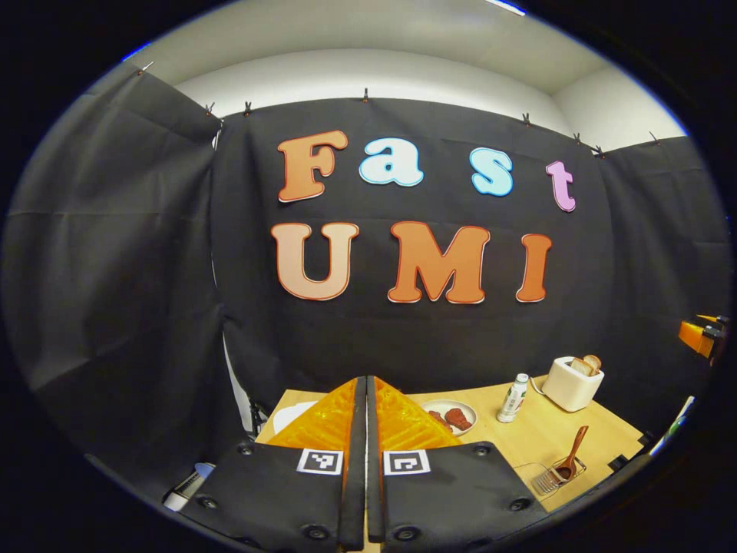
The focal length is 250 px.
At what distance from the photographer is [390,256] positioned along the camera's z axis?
2.653 feet

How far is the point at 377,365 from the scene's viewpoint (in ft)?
2.778

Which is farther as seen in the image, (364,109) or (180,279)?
(364,109)

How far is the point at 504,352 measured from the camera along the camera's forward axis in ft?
2.737

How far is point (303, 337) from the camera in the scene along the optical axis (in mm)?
856

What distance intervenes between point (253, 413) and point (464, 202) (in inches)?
54.60

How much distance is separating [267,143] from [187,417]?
1224 millimetres

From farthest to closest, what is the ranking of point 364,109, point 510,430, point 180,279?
point 364,109, point 180,279, point 510,430

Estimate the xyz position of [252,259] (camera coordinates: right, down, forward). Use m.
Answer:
(-0.446, -0.076, 0.865)

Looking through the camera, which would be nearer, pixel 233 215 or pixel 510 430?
pixel 510 430

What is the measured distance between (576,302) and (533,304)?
0.907 feet

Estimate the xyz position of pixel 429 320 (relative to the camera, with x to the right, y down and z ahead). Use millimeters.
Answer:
(213, 175, 825)

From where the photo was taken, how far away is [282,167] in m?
0.805

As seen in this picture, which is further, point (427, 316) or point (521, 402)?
point (427, 316)

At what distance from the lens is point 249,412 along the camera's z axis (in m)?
0.931

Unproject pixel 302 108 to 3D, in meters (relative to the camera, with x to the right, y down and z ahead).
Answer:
(-0.275, -0.805, 0.775)

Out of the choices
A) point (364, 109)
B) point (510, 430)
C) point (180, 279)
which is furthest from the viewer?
point (364, 109)

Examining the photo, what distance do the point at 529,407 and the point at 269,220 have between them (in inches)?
47.82

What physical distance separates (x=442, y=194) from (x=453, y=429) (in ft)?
2.813

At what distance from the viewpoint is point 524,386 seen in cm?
52.9

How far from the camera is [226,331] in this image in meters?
0.881

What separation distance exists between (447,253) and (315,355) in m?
0.634

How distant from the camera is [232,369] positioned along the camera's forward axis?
2.958ft
